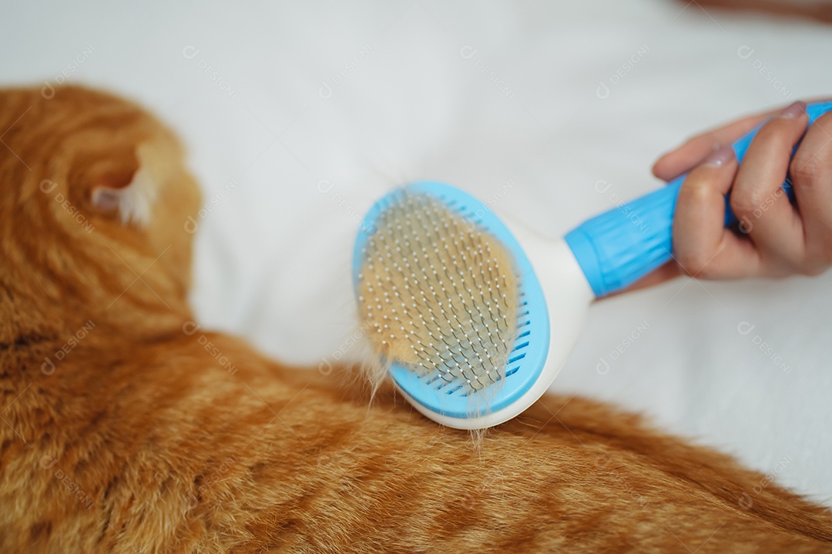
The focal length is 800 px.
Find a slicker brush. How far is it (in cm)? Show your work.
Location: (447, 303)
Edge pixels: (401, 188), (494, 419)
Span in the image = √((494 - 401)² + (419 - 188)²) = 249 px
Actual span ≈ 9.5 cm
Distance = focal length × actual span / span in the image = 800 × 9.5 / 249 = 30.5 cm
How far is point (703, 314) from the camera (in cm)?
40.2
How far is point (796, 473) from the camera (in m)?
0.362
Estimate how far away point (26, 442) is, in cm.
31.5
